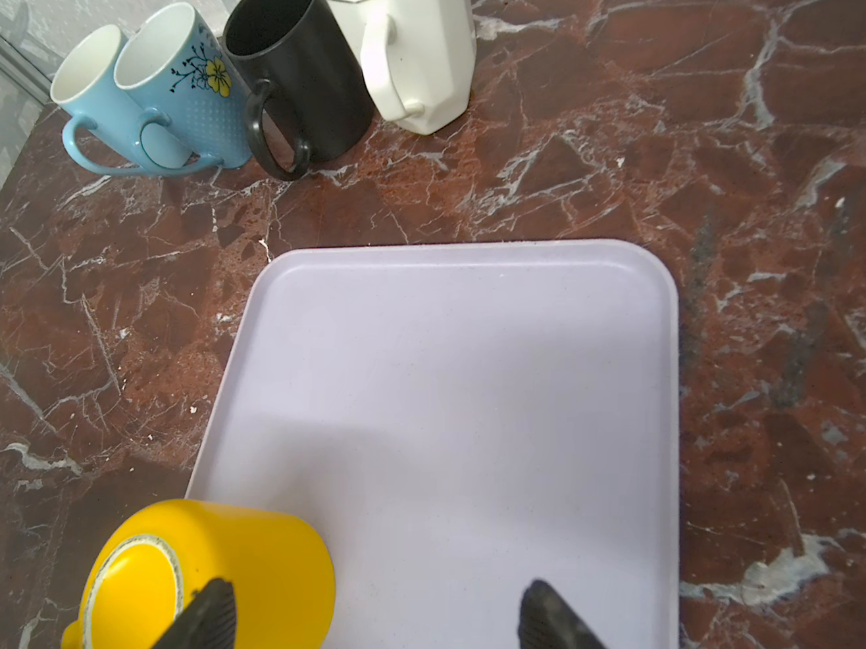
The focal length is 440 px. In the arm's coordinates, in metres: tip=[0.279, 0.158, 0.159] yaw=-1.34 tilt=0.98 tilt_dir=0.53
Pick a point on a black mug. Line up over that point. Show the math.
Black mug: at (288, 50)
Going straight down, the gripper lands at: (488, 585)
Error right in the picture ≈ -0.078 m
Error up in the picture ≈ 0.298 m
Picture right, in the arm's axes = (cos(yaw), sin(yaw)) = (cos(-1.34), sin(-1.34)) = (0.229, -0.973)
Picture up, in the arm's axes = (-sin(yaw), cos(yaw)) = (0.973, 0.229)
Move = error right * picture right + error up * picture up = -0.078 * (0.229, -0.973) + 0.298 * (0.973, 0.229) = (0.272, 0.144) m
Target = tip + move = (0.279, 0.158) + (0.272, 0.144) = (0.551, 0.302) m
Distance to move = sqrt(0.272^2 + 0.144^2) = 0.308 m
Lined up to begin with (within 0.02 m)? 0.308 >= 0.02, so no
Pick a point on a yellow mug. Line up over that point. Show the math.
Yellow mug: at (183, 544)
Going straight down, the gripper lands at: (488, 585)
Error right in the picture ≈ -0.102 m
Error up in the picture ≈ 0.016 m
Picture right, in the arm's axes = (cos(yaw), sin(yaw)) = (cos(-1.34), sin(-1.34)) = (0.229, -0.973)
Picture up, in the arm's axes = (-sin(yaw), cos(yaw)) = (0.973, 0.229)
Move = error right * picture right + error up * picture up = -0.102 * (0.229, -0.973) + 0.016 * (0.973, 0.229) = (-0.008, 0.103) m
Target = tip + move = (0.279, 0.158) + (-0.008, 0.103) = (0.271, 0.261) m
Distance to move = sqrt((-0.008)^2 + 0.103^2) = 0.103 m
Lined up to begin with (within 0.02 m)? 0.103 >= 0.02, so no
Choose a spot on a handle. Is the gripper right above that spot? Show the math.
Handle: at (380, 28)
Going straight down, the gripper lands at: (488, 585)
Error right in the picture ≈ -0.009 m
Error up in the picture ≈ 0.258 m
Picture right, in the arm's axes = (cos(yaw), sin(yaw)) = (cos(-1.34), sin(-1.34)) = (0.229, -0.973)
Picture up, in the arm's axes = (-sin(yaw), cos(yaw)) = (0.973, 0.229)
Move = error right * picture right + error up * picture up = -0.009 * (0.229, -0.973) + 0.258 * (0.973, 0.229) = (0.249, 0.068) m
Target = tip + move = (0.279, 0.158) + (0.249, 0.068) = (0.528, 0.226) m
Distance to move = sqrt(0.249^2 + 0.068^2) = 0.258 m
Lined up (within 0.02 m)? 0.258 >= 0.02, so no
